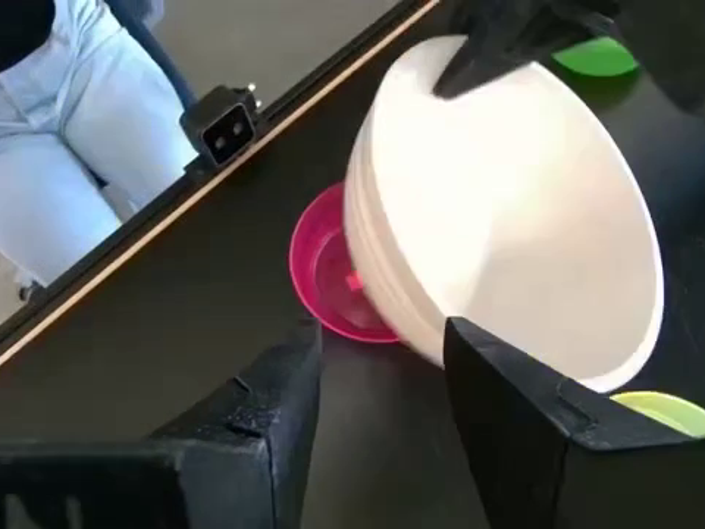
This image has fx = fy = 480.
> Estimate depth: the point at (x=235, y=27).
The distance between the lens and the point at (x=235, y=27) is 163.7 centimeters.
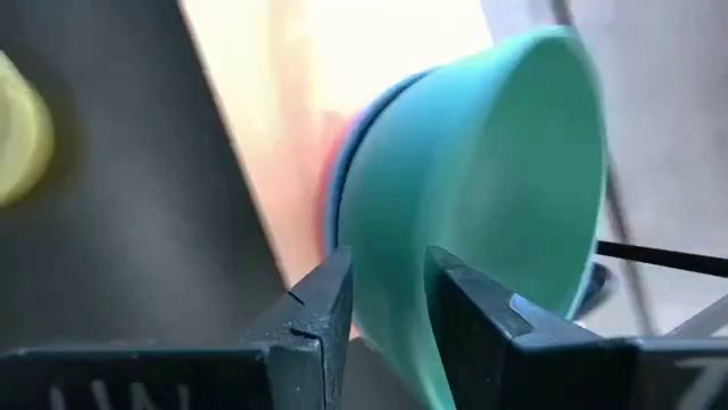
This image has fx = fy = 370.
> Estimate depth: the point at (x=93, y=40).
The distance between the lens and the point at (x=93, y=40) is 24.6 centimeters.
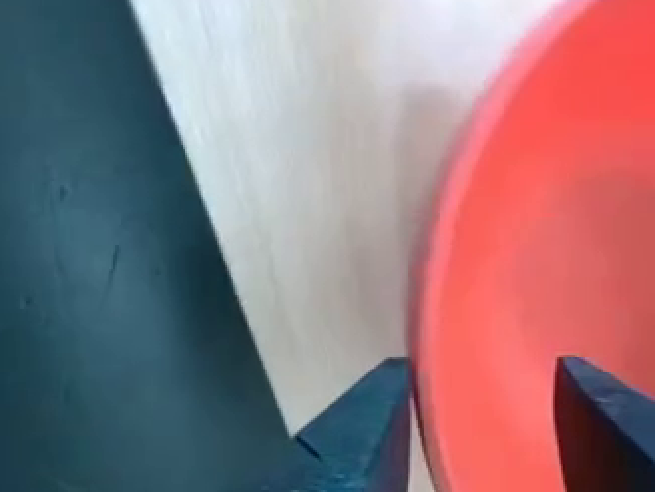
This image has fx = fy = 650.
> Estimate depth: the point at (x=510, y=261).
The distance between the lens and the point at (x=510, y=261) is 15.6 centimeters.
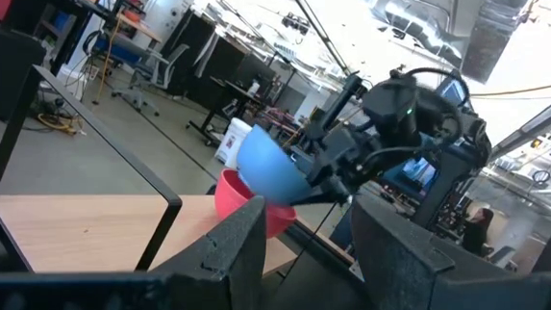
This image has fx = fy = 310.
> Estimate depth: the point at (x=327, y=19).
The distance between the lens and the point at (x=327, y=19) is 427.6 centimeters.
